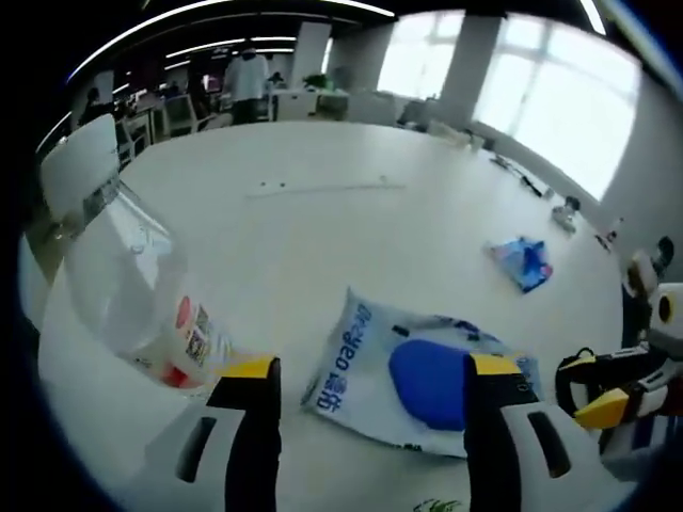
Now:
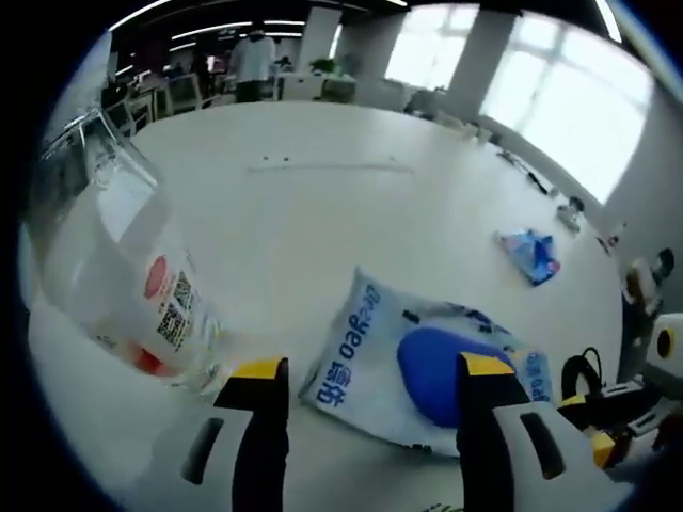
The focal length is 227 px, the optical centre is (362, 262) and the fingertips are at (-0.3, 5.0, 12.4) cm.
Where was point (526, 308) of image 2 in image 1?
[517, 315]
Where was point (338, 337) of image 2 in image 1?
[334, 351]
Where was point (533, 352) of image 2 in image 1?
[522, 357]
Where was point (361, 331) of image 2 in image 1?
[354, 345]
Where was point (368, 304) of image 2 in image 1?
[360, 322]
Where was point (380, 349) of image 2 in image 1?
[372, 360]
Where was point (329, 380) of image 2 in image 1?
[327, 389]
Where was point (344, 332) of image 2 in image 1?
[339, 347]
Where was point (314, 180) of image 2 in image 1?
[309, 204]
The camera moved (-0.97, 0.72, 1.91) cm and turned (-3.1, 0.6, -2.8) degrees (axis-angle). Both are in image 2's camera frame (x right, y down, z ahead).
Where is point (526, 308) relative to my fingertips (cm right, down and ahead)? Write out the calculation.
Match in image 1: (517, 315)
Lens distortion: too large to triangulate
Estimated depth ≈ 22.3 cm
Right of the camera ≈ 20.3 cm
Down from the camera ≈ 5.7 cm
From the fingertips = (right, down, depth) - fingertips = (20.3, 5.7, 22.3) - (-0.3, 5.0, 12.4) = (20.6, 0.7, 9.9) cm
Is that point where the fingertips would close? no
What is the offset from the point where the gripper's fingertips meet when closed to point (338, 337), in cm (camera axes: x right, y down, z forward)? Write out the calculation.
Match in image 1: (334, 351)
Lens distortion: too large to triangulate
Estimated depth ≈ 13.4 cm
Right of the camera ≈ -1.5 cm
Down from the camera ≈ 4.6 cm
From the fingertips = (right, down, depth) - fingertips = (-1.5, 4.6, 13.4) - (-0.3, 5.0, 12.4) = (-1.2, -0.4, 1.0) cm
Is that point where the fingertips would close? maybe
